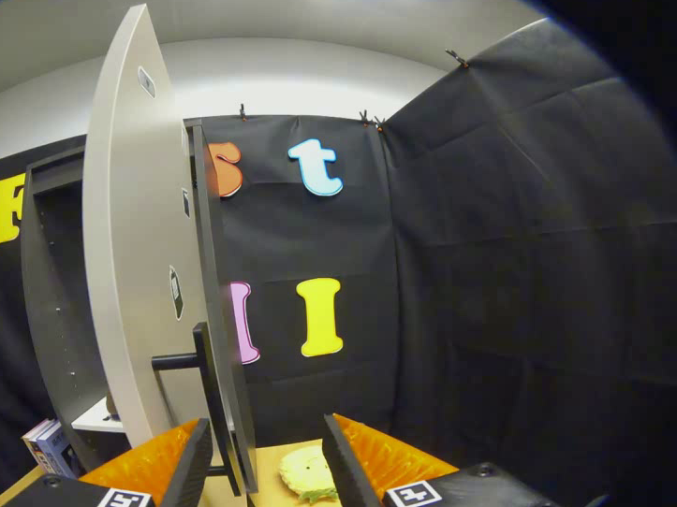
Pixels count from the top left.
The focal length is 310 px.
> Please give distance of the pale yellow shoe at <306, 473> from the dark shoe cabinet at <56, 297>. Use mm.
about 769 mm
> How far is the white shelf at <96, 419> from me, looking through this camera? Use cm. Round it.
about 39 cm
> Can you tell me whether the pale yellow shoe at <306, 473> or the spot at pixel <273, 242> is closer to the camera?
the pale yellow shoe at <306, 473>
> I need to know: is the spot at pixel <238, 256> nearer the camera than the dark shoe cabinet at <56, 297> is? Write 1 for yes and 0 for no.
0
